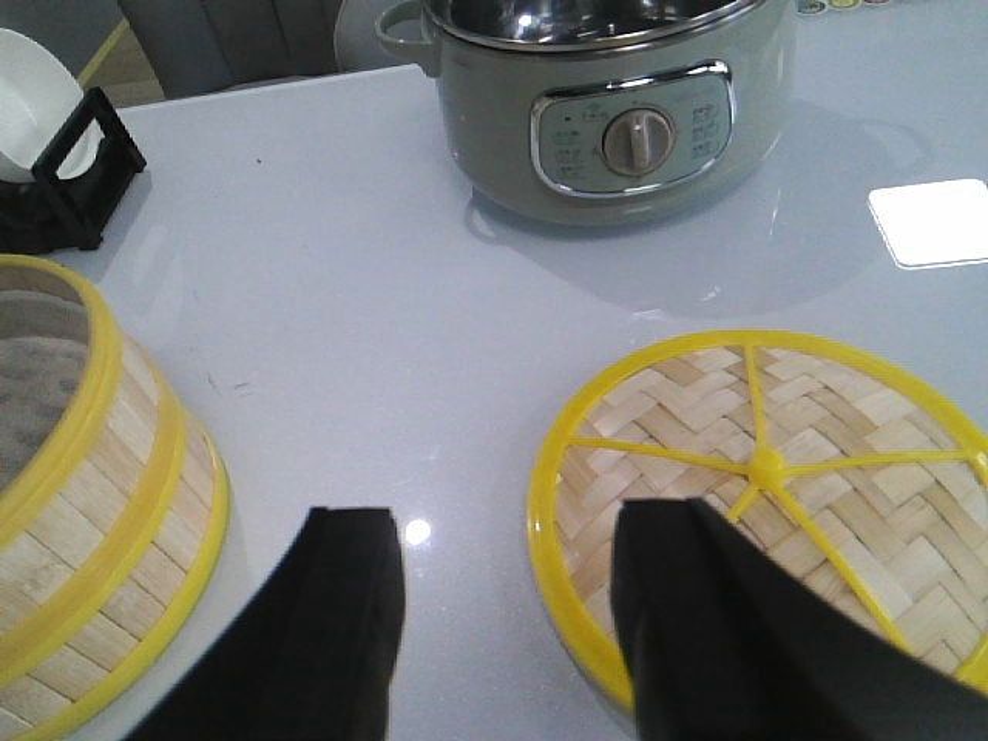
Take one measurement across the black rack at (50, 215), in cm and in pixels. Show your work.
Real size ≈ 7.4 cm
Edges: (39, 159), (105, 222)
Size in pixels = sqrt((105 - 39)^2 + (222 - 159)^2) = 91 px
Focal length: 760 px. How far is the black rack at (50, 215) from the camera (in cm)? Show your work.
Distance = focal length * real size / size in pixels = 760 * 7.4 / 91 = 61.8 cm
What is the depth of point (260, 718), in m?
0.07
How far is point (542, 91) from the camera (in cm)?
44.2
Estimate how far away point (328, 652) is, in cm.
7.4
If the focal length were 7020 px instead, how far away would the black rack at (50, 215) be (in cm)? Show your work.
Distance = focal length * real size / size in pixels = 7020 * 7.4 / 91 = 570.9 cm
